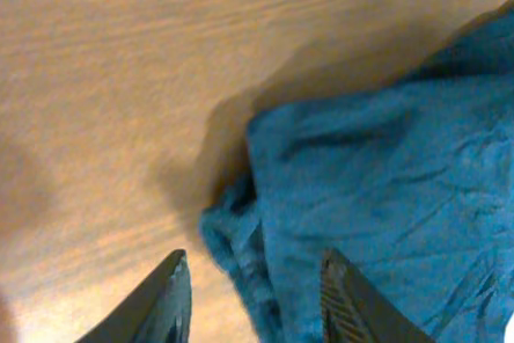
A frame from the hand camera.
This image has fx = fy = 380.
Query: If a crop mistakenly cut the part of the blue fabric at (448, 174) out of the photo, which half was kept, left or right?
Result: left
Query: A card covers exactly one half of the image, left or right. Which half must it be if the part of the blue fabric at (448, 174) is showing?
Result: left
